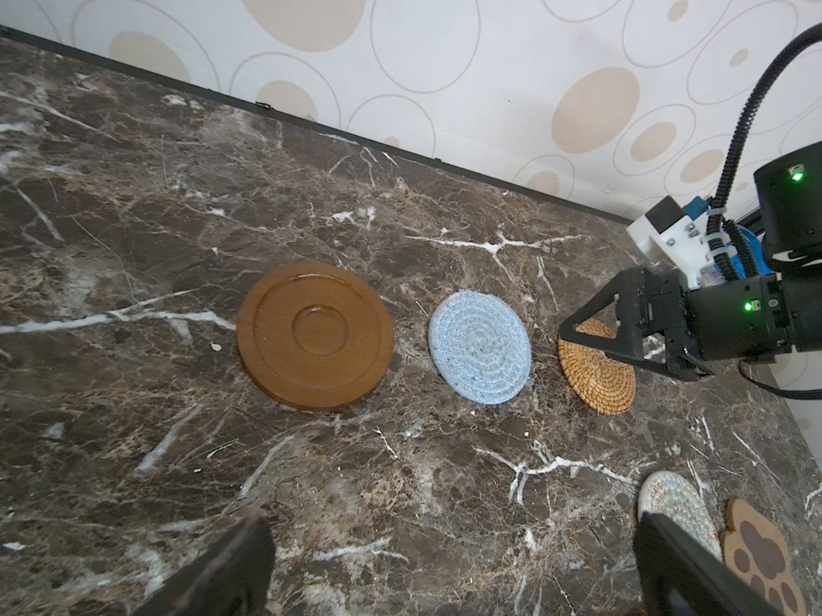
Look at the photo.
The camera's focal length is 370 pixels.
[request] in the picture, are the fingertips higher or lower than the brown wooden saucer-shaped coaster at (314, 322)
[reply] lower
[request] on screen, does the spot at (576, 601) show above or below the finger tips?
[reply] below
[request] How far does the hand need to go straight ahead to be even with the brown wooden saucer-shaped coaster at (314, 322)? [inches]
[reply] approx. 7 inches
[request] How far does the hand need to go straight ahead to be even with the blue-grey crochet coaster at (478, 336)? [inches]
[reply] approx. 9 inches
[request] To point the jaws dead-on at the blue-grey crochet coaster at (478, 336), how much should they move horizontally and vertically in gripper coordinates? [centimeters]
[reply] 2 centimeters to the right; 7 centimeters down
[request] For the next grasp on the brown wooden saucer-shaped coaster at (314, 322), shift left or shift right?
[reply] left
